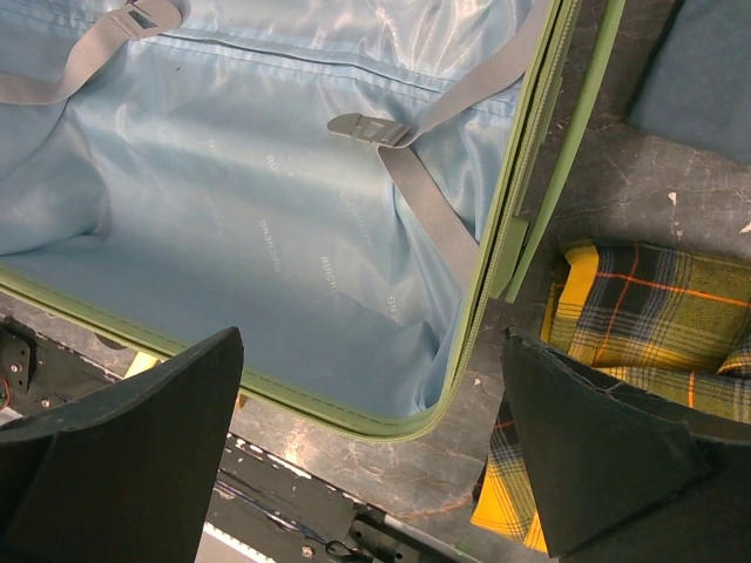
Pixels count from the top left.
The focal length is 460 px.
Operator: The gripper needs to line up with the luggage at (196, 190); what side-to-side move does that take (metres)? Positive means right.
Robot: -0.152
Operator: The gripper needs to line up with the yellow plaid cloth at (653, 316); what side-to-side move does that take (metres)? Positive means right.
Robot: 0.176
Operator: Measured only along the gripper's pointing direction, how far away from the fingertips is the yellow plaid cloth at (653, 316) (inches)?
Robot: 3.2
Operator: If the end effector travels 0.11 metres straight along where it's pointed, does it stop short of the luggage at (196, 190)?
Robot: Yes
